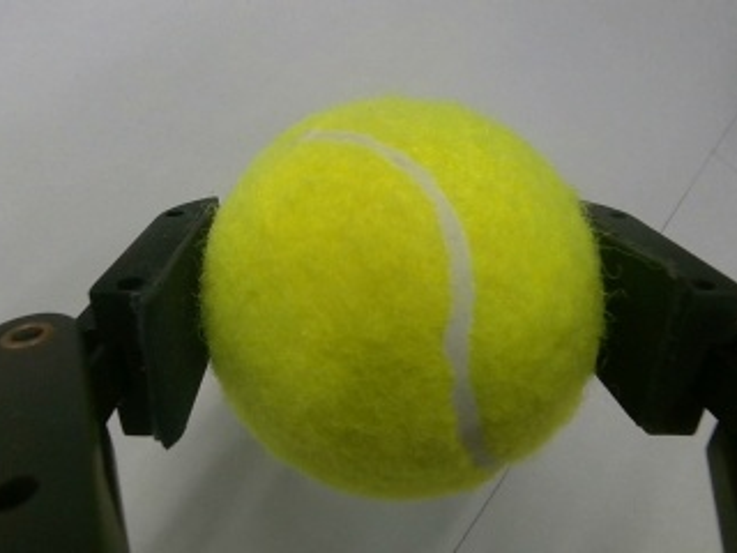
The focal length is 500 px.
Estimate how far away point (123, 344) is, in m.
0.08
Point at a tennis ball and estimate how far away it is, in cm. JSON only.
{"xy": [401, 302], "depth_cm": 7.1}
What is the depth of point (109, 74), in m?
0.17
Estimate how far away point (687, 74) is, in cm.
20.1
